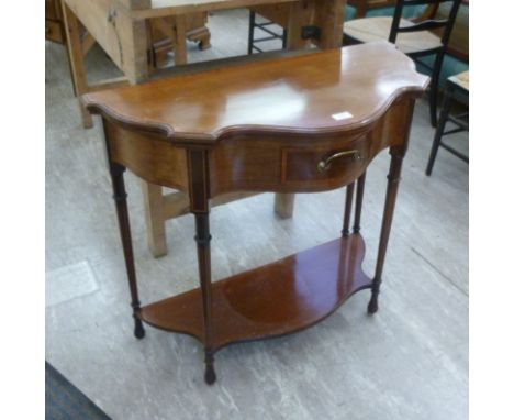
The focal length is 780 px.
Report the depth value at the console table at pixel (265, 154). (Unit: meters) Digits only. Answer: 1.980
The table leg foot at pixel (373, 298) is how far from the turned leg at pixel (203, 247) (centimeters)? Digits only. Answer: 77.5
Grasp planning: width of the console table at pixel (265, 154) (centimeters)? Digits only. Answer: 80.6
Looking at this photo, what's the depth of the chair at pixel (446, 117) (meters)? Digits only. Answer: 3.384
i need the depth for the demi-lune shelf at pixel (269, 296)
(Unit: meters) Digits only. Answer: 2.592
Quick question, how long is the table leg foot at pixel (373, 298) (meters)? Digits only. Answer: 0.110
